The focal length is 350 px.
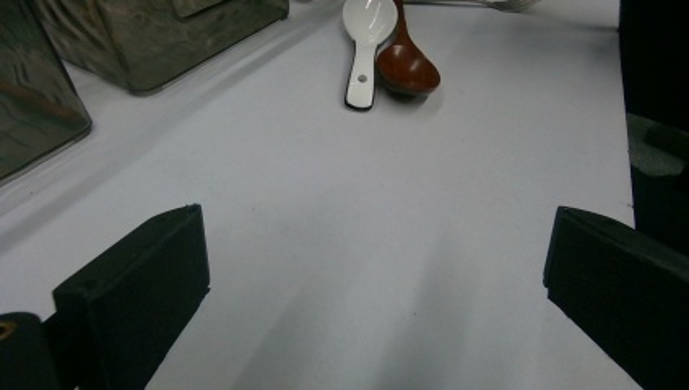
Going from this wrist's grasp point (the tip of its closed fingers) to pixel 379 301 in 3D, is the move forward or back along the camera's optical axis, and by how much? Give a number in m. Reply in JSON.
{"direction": "forward", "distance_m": 0.023}

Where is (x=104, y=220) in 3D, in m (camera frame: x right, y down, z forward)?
(-0.100, 0.010, 0.146)

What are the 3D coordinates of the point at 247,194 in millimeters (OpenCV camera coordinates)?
(-45, -1, 163)

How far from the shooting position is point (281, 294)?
0.439 ft

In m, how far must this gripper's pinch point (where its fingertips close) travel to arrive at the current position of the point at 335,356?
0.051

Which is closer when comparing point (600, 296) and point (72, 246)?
point (600, 296)

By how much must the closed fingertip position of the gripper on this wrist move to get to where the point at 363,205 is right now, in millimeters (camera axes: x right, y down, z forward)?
(-1, -3, 53)

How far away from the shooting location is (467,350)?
128 mm

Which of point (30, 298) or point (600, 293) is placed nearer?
point (600, 293)

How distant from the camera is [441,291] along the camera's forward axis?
0.142 metres

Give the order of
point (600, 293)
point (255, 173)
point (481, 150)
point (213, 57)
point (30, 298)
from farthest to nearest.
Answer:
1. point (213, 57)
2. point (481, 150)
3. point (255, 173)
4. point (30, 298)
5. point (600, 293)

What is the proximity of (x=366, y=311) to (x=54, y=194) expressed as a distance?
14.2 centimetres

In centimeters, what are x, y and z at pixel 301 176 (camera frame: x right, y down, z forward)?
(-2.1, -0.9, 17.4)

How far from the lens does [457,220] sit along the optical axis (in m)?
0.167

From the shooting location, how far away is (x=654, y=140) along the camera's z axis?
112.5 cm

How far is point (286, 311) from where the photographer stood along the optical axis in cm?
13.0

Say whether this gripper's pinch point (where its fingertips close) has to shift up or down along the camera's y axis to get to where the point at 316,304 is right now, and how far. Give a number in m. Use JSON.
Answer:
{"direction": "down", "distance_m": 0.034}

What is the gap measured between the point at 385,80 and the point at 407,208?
0.092m

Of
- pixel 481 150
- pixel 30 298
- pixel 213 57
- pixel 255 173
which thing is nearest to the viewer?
pixel 30 298

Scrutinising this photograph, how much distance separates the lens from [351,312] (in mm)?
132

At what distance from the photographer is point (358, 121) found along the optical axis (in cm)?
20.8

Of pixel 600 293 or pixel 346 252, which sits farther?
pixel 346 252

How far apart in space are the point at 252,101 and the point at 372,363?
156mm

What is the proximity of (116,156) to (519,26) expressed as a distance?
346 millimetres

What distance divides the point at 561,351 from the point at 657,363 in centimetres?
8.3

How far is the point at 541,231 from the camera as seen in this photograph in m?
0.169
